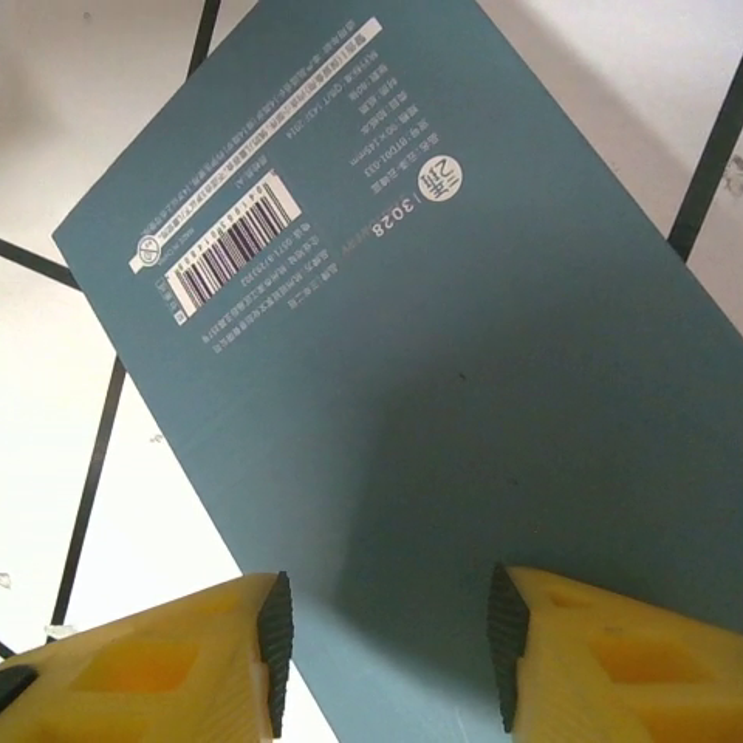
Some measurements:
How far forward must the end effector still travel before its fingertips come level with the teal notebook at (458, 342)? About 0.021 m along the axis.
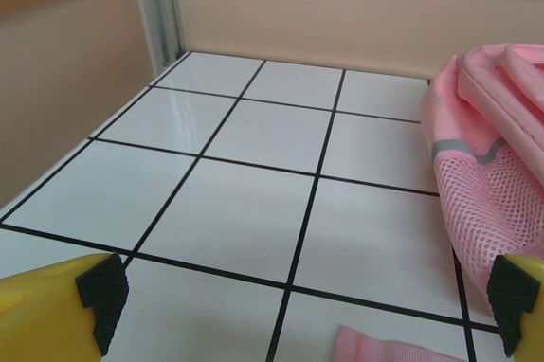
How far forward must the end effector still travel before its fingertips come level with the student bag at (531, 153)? About 0.106 m along the axis.
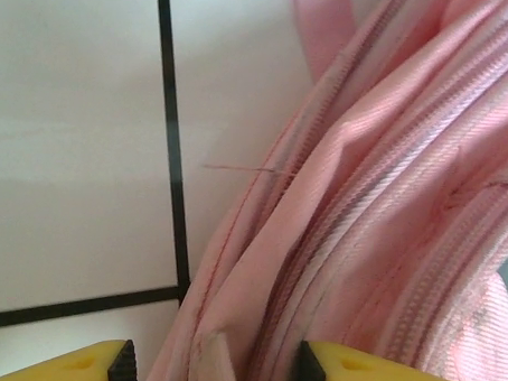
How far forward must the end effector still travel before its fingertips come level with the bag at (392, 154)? About 0.023 m along the axis.
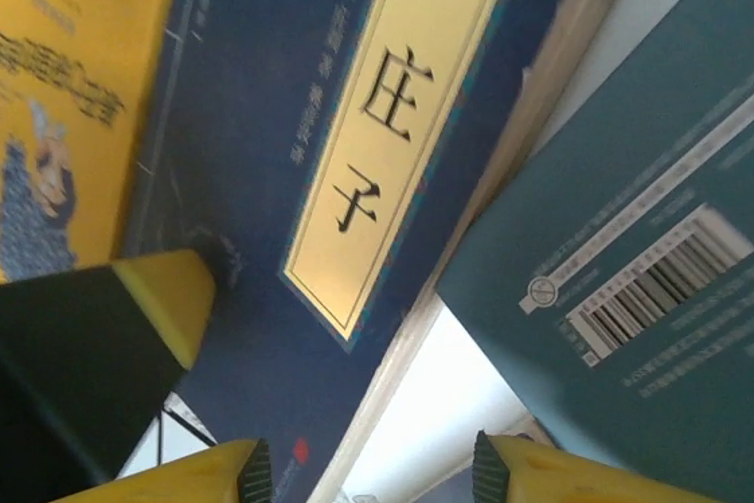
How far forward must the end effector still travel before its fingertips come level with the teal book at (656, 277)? About 0.012 m along the axis.
